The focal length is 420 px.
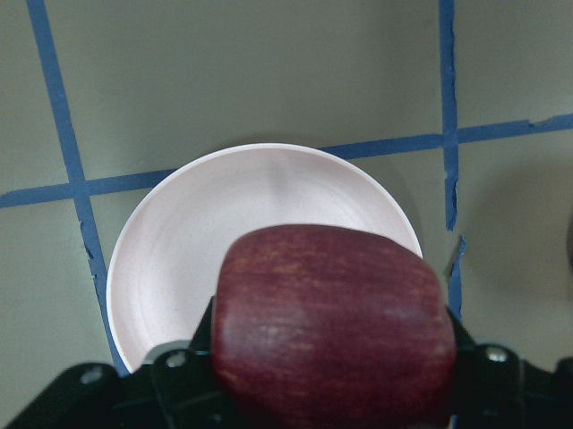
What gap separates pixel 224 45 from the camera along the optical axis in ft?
0.830

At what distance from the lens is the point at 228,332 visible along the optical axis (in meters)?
0.109

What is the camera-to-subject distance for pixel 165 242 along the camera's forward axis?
0.268 m

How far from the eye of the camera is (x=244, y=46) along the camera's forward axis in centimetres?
25.4

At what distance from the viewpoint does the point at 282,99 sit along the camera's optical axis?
0.861ft

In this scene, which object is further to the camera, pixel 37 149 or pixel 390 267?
pixel 37 149

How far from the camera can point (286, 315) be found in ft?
0.355

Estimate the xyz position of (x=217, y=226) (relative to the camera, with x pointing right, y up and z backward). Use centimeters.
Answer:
(-5.0, -0.9, -27.2)

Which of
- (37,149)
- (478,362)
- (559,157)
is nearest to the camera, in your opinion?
(478,362)

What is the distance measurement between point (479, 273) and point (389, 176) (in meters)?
0.099

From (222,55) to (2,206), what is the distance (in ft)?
0.551

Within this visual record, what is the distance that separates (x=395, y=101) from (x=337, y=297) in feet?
0.625

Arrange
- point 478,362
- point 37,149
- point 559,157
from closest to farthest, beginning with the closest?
point 478,362, point 37,149, point 559,157

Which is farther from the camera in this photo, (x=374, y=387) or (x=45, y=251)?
(x=45, y=251)

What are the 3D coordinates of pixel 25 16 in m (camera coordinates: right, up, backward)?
(-0.155, 0.114, -0.240)

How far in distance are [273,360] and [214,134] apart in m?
0.187

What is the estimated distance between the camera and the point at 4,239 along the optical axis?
0.267 meters

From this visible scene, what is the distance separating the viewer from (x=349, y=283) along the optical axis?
0.373 feet

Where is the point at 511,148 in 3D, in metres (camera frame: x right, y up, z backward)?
(0.146, 0.043, -0.281)

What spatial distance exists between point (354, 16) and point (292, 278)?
200 millimetres

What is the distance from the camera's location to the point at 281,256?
120 mm

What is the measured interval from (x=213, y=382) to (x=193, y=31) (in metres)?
0.215

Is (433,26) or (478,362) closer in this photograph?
(478,362)
